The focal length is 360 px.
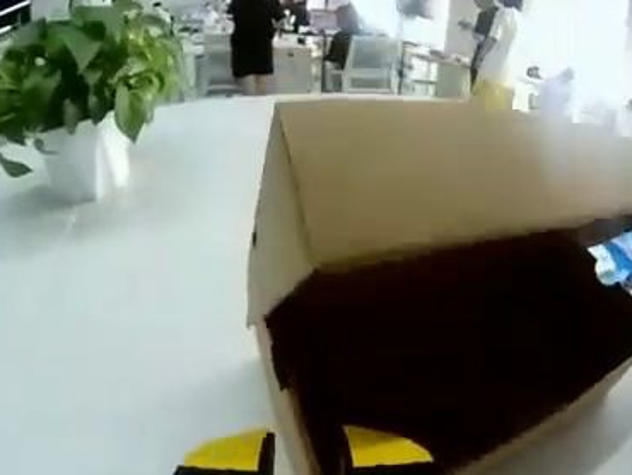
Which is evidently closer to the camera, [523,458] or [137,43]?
[523,458]

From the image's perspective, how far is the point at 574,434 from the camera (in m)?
0.20

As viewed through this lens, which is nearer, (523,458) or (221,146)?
(523,458)

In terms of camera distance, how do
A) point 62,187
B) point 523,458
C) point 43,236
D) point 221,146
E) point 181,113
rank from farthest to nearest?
point 181,113, point 221,146, point 62,187, point 43,236, point 523,458

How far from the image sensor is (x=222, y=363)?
26.5 cm

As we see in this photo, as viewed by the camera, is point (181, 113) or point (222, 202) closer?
point (222, 202)

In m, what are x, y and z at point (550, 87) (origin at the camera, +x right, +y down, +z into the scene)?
(2.739, -1.816, 3.314)

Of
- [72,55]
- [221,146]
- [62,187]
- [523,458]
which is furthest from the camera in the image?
[221,146]

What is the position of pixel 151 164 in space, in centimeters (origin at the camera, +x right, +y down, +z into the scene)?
(-28.9, -13.3, 58.3)

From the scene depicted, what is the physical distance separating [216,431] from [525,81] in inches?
198.67

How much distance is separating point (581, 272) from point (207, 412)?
13.41 inches

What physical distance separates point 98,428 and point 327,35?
10.931 feet

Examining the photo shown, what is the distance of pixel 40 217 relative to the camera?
1.434ft

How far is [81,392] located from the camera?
0.732ft

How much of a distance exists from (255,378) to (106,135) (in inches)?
16.17

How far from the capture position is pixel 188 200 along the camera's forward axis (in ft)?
1.56

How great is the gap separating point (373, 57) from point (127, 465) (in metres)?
3.02

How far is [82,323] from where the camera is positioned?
28.3 centimetres

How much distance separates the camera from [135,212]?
0.45m

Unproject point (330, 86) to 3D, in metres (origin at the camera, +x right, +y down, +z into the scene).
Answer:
(0.128, -1.297, 2.901)

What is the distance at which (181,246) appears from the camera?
1.270 ft

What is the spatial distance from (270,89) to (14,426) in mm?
2947

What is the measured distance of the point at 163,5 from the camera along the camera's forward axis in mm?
4790
